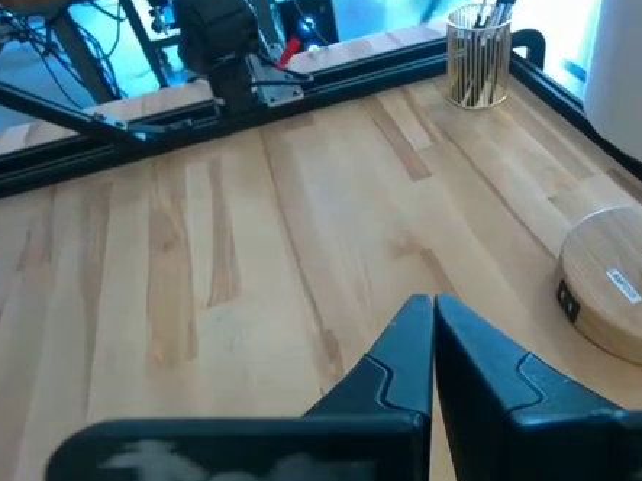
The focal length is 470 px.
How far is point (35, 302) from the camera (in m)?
0.446
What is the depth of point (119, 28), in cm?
211.7
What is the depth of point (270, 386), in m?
0.361
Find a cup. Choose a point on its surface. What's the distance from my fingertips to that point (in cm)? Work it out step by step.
Where the fingertips would meet: pixel (439, 317), depth ≈ 10.9 cm
Cup: pixel (480, 61), depth ≈ 56.6 cm
Forward = object depth − fingertip depth = 56.6 − 10.9 = 45.7 cm
Right of the fingertips ≈ 9.4 cm
Down from the fingertips ≈ -23.1 cm
Total distance = √(forward² + right² + down²) = √(45.7² + 9.4² + (-23.1)²) = 52.1 cm
